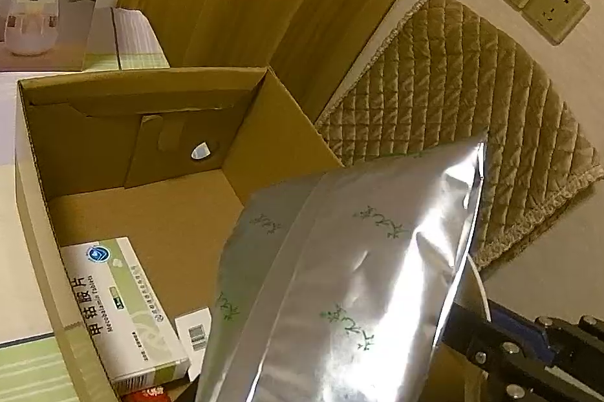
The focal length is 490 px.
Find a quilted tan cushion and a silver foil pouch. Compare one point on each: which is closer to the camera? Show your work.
Quilted tan cushion: pixel (449, 76), depth ≈ 70.3 cm
Silver foil pouch: pixel (337, 269), depth ≈ 12.4 cm
Compare the depths: 12.4 < 70.3
Closer to the camera: silver foil pouch
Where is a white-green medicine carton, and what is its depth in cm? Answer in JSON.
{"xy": [140, 351], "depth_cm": 29.5}
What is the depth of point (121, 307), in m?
0.31
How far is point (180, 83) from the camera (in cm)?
34.2
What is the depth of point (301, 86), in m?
0.93
